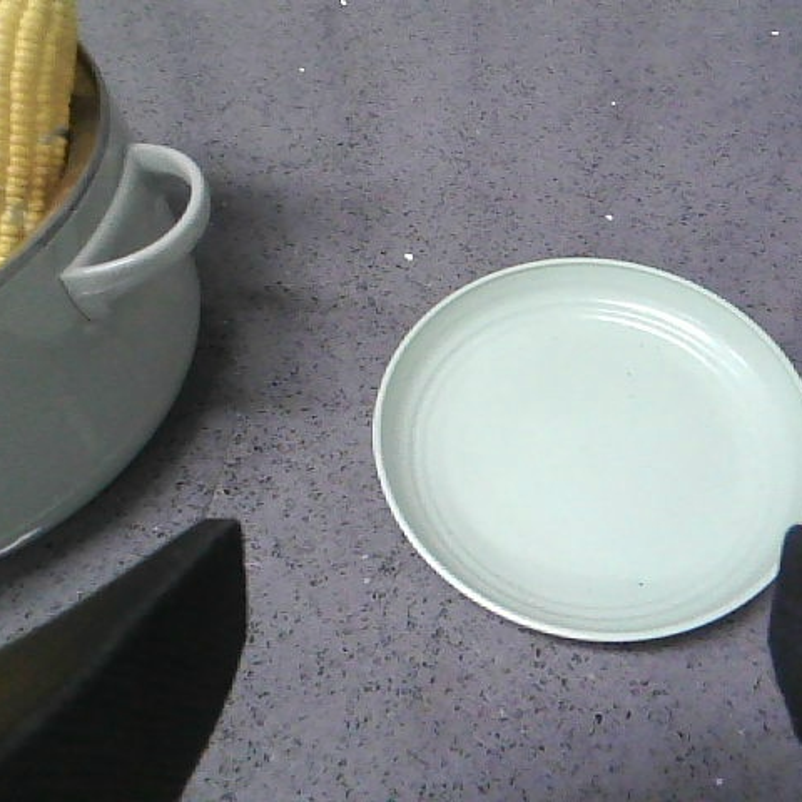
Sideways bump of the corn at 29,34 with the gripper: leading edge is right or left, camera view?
left
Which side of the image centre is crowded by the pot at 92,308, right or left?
left
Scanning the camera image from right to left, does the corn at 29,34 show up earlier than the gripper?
no
